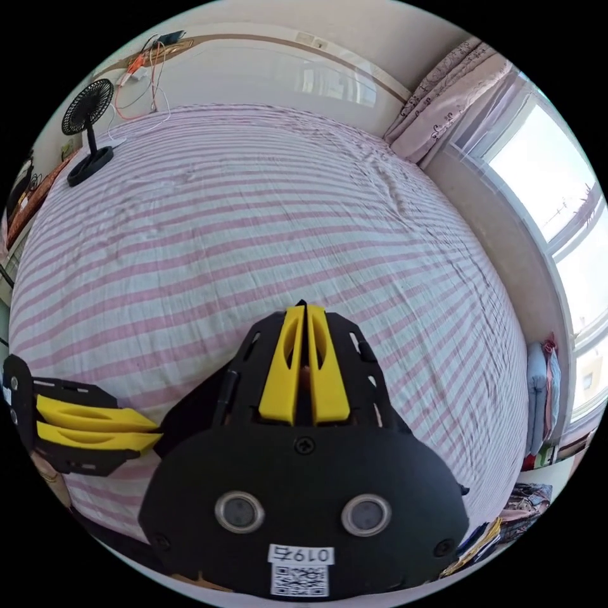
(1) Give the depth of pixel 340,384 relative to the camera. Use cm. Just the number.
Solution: 6.8
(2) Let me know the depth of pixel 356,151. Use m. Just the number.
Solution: 0.487
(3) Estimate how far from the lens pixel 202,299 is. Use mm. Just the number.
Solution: 155
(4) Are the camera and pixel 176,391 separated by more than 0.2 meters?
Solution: No
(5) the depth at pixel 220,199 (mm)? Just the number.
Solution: 206
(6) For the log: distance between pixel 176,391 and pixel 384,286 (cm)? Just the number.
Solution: 27.5
